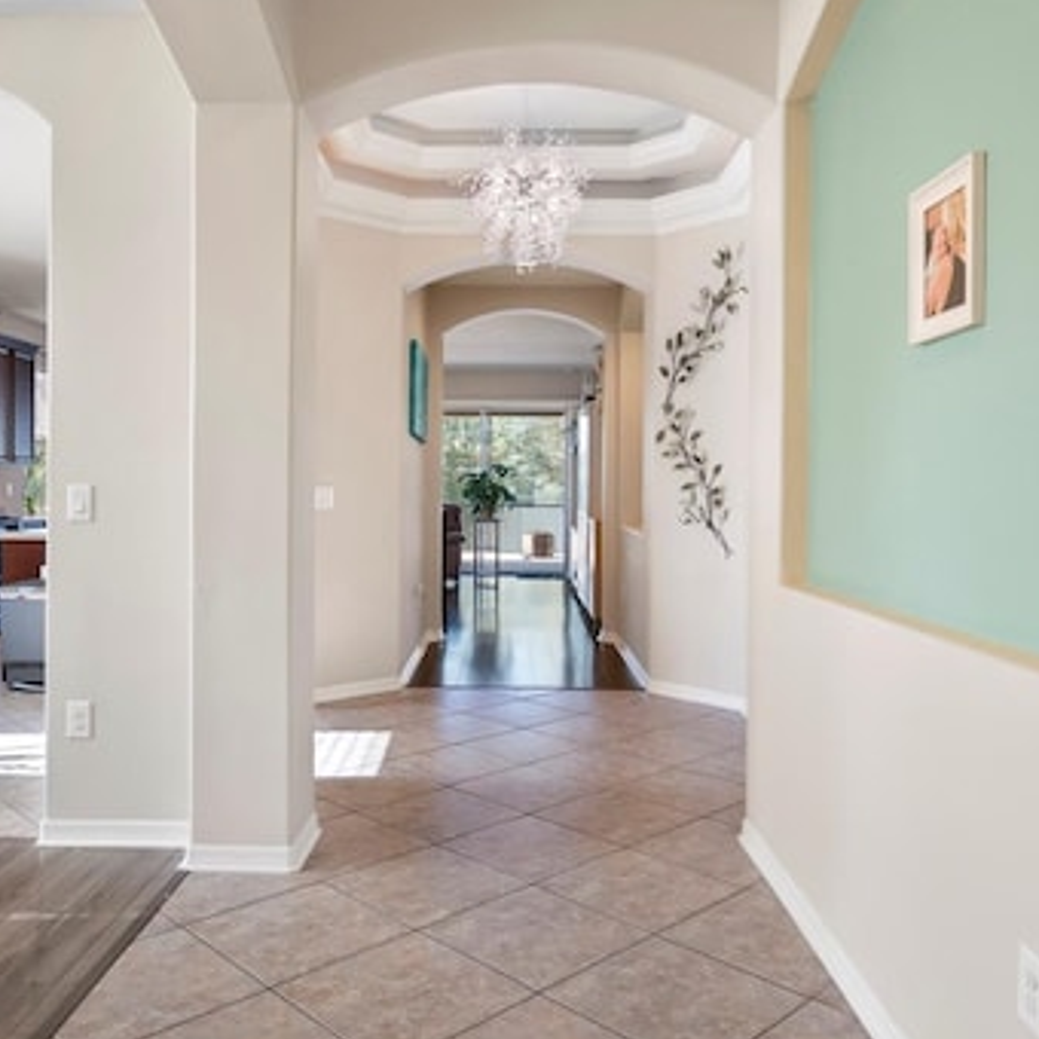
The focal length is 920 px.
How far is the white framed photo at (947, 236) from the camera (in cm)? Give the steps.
Endpoints: (947, 166), (945, 337)
Real size ~ 34.1 cm
Size in pixels = sqrt((947 - 945)**2 + (337 - 166)**2) = 171 px
Distance from the camera = focal length * real size / size in pixels = 920 * 34.1 / 171 = 183.5 cm
